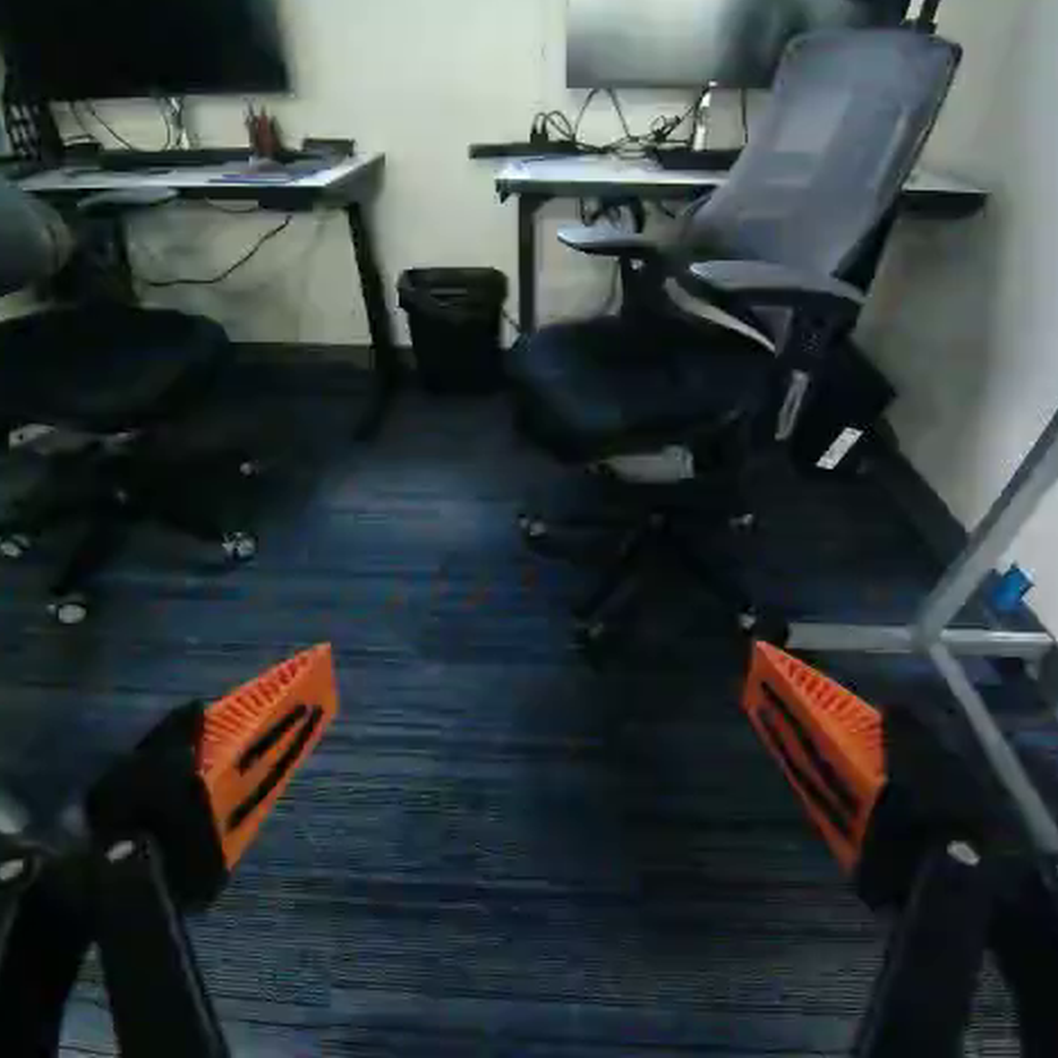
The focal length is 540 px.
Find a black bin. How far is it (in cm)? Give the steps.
Location: (456, 325)
Opposite edges: (451, 268), (451, 390)
Apparent span = 390 - 268 = 122 px
Physical span ≈ 42.7 cm
Distance = focal length · physical span / apparent span = 540 · 42.7 / 122 = 189.0 cm
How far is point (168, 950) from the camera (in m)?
0.086
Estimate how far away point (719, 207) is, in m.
1.060
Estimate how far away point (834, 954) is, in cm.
79.0
